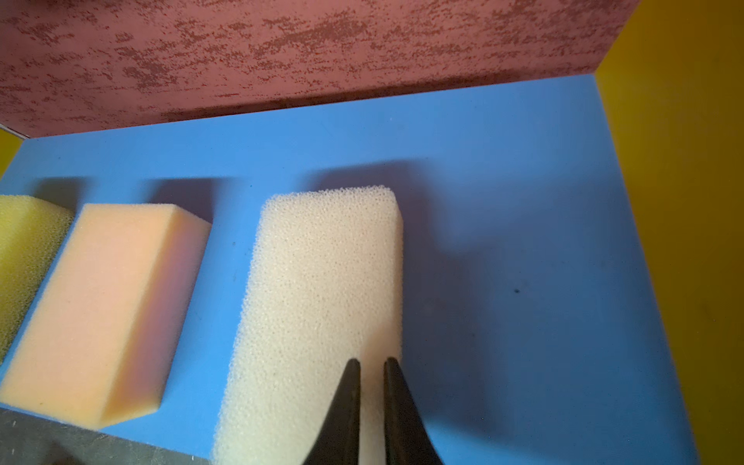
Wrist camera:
(1) In standard image coordinates, is the x value of the peach sponge at x=101, y=306 greater than half the image width? Return JSON.
Solution: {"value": "no"}
(2) If someone looks at this photo as it is, which side, right or left, should they search for the peach sponge at x=101, y=306? Return JSON.
Solution: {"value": "left"}
